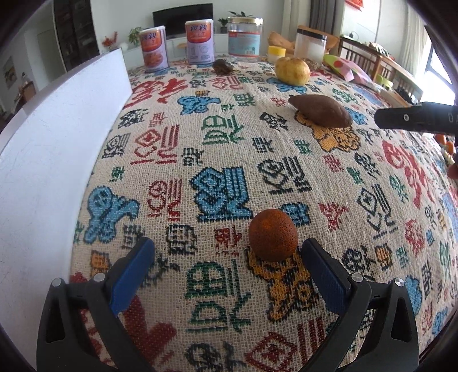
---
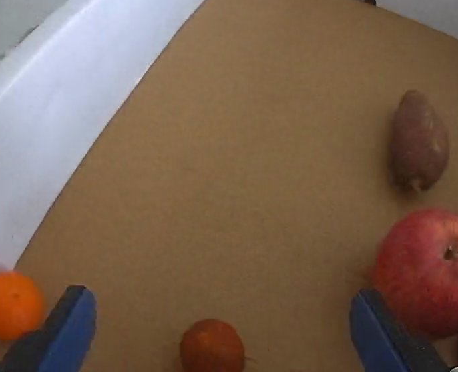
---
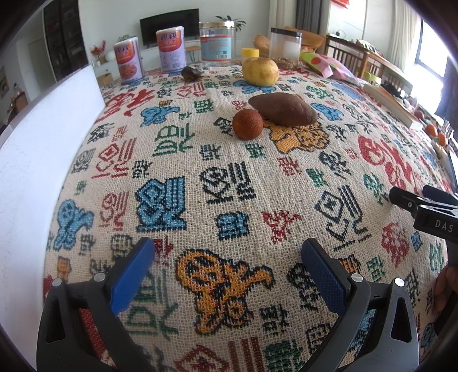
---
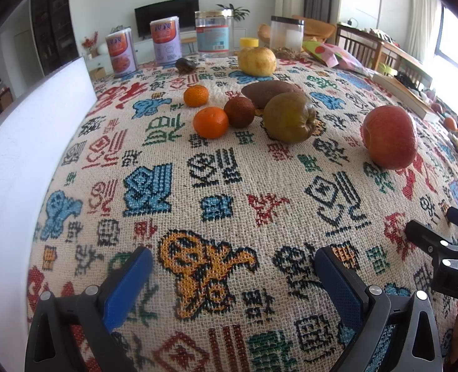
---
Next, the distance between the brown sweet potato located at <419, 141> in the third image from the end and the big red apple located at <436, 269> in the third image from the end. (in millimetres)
93
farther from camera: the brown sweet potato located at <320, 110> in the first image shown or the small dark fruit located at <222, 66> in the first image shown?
small dark fruit
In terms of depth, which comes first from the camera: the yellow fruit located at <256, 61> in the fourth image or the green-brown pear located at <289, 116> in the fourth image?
green-brown pear
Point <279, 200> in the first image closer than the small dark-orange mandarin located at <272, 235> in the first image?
No
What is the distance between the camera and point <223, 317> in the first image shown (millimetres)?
85
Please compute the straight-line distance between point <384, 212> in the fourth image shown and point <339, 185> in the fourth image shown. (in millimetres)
49
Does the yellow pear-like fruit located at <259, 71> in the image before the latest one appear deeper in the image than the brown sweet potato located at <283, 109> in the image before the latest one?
Yes
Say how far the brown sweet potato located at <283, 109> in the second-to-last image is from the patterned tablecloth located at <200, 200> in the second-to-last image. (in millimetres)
132
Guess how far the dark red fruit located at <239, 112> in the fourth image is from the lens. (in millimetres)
174
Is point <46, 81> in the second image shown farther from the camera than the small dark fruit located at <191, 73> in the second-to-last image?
No
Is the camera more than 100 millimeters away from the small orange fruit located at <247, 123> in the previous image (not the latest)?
Yes
